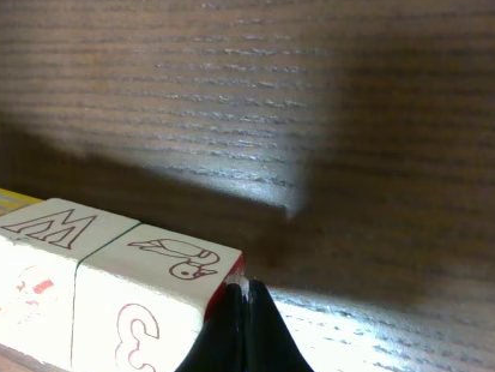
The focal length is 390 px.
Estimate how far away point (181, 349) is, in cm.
8.0
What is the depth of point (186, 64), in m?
0.100
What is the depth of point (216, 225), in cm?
10.6
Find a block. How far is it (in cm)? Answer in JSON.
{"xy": [35, 244], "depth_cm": 9.0}
